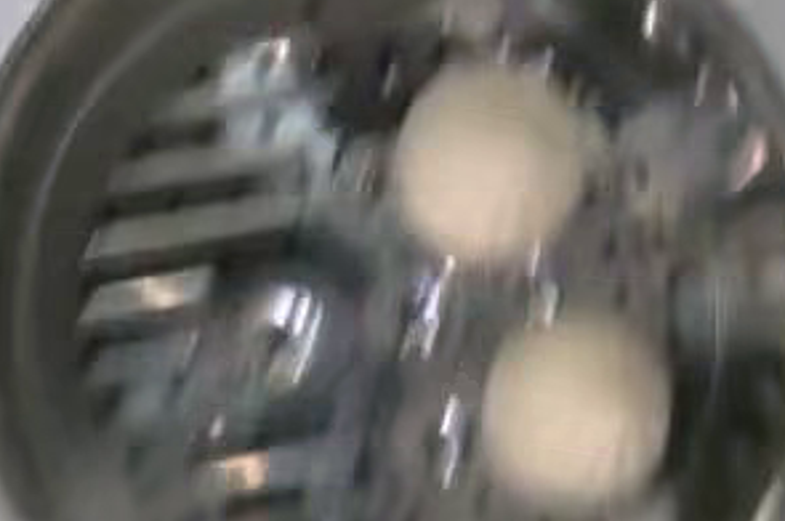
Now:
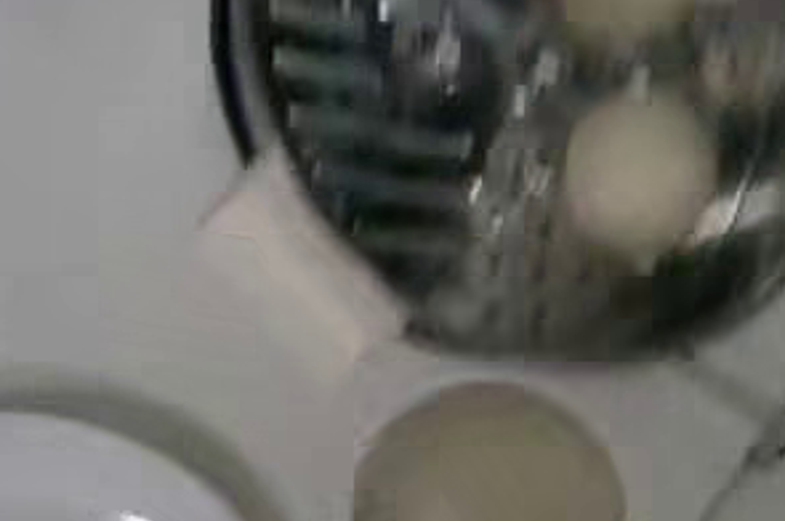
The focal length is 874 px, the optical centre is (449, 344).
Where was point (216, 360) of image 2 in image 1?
out of view
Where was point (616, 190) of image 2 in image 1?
[543, 459]
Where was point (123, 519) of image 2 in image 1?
out of view
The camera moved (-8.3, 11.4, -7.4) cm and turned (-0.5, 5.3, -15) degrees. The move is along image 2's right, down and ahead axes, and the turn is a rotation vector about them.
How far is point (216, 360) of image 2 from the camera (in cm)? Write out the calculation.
Match in image 1: out of view, so can't triangulate
Estimated depth ≈ 52.3 cm
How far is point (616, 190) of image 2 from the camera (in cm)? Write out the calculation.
Match in image 1: (543, 459)
Lens distortion: small
Corrected for the turn = (543, 459) rotated by (0.5, -5.3, 15) degrees = (431, 461)
Parallax in y = 461 - 190 = 271 px
Pixels from centre = 461 - 344 = 117 px
Depth = (focal length * move down - pixels from centre * move ahead) / parallax = (874 * 11.4 - 117 * (-7.4)) / 271 = (9963.6 - (-865.8)) / 271 = 10829.4 / 271 = 40.0 cm
